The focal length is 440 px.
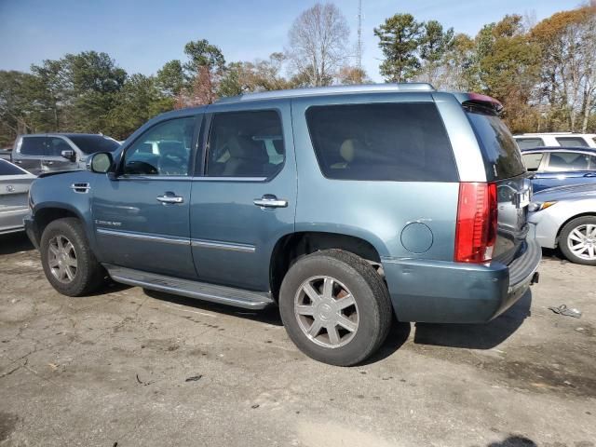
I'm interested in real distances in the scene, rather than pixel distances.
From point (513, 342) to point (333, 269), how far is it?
66.6 inches

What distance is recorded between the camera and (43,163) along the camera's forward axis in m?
10.3

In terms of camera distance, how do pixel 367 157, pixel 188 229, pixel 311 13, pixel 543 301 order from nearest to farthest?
pixel 367 157
pixel 188 229
pixel 543 301
pixel 311 13

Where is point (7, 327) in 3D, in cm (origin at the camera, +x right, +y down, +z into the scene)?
(-256, 92, 386)

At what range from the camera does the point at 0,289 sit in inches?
194

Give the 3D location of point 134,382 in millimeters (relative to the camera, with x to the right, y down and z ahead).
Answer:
(-1089, 1058, 2916)

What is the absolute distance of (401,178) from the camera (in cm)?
272

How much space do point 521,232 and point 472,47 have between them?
38.4 meters

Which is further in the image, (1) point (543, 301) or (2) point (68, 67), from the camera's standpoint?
(2) point (68, 67)

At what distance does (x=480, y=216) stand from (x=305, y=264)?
117cm

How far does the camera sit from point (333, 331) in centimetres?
305

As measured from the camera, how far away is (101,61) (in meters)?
57.1

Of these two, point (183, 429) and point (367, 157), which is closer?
point (183, 429)

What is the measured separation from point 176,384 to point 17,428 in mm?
890

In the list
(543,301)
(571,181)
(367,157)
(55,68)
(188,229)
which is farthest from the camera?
(55,68)

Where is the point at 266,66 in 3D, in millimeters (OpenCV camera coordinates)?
(-3485, -17531, 48875)

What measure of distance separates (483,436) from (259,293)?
5.85 feet

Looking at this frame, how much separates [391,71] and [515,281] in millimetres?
46072

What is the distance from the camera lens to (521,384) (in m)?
2.84

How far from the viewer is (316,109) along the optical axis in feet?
10.3

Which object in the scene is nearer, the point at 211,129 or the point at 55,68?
the point at 211,129

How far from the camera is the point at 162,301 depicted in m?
4.49

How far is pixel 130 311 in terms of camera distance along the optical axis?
4219mm
